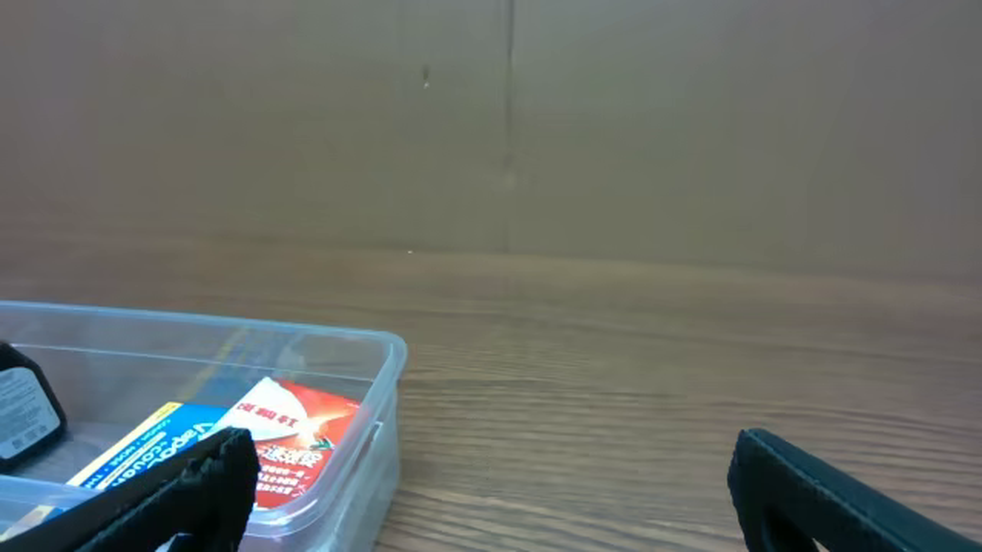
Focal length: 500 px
The straight-line distance between the gripper tips and the red packet is 203 mm.
